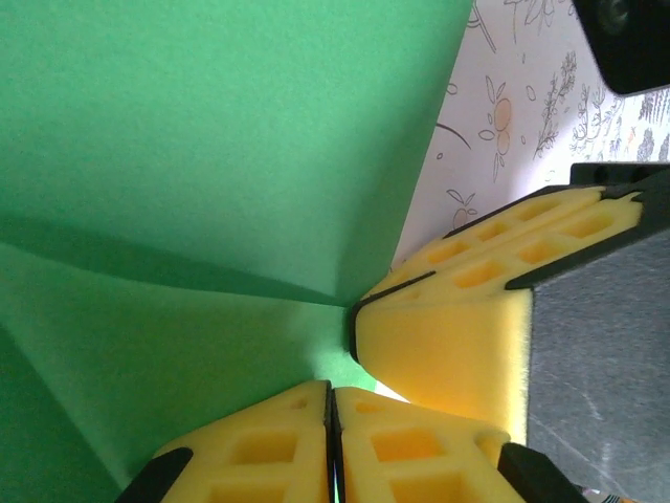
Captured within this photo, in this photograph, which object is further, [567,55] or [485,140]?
[567,55]

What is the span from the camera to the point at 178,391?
0.068 m

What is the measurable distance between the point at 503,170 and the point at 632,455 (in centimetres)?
10.4

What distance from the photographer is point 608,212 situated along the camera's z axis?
0.083 meters

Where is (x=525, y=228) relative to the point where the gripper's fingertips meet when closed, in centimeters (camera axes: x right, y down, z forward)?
(4.2, -4.0, 0.1)

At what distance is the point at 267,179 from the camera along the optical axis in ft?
0.253

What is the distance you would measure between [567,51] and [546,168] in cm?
5.0

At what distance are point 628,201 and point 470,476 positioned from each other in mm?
65

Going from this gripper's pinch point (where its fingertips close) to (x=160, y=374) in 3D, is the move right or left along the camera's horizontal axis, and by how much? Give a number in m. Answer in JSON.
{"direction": "left", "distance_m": 0.030}

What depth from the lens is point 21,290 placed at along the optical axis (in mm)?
50

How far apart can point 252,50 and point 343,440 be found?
0.068 m

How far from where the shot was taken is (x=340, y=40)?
0.086m

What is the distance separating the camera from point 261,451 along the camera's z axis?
0.071 meters

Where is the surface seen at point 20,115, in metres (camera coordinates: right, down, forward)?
(-0.038, -0.016, 0.048)

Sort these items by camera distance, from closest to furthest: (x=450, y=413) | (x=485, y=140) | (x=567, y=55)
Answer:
(x=450, y=413) < (x=485, y=140) < (x=567, y=55)

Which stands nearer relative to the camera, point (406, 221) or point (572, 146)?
point (406, 221)

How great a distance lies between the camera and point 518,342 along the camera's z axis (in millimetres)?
69

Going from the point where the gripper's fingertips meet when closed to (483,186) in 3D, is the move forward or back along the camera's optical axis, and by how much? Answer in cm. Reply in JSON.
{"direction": "forward", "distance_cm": 5.0}

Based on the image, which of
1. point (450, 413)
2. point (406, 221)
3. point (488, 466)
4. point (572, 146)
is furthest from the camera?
point (572, 146)

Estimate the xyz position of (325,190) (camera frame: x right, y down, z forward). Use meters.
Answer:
(-0.003, -0.014, 0.090)

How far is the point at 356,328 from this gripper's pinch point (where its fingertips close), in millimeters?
17

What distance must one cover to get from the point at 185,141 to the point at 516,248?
6.8 cm

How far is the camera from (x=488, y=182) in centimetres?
14.6

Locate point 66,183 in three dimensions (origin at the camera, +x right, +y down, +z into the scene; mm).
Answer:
(-35, -9, 52)

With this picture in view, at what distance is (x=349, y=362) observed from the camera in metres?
0.103

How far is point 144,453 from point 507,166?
14.6cm

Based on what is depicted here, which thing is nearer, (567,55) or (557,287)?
(557,287)
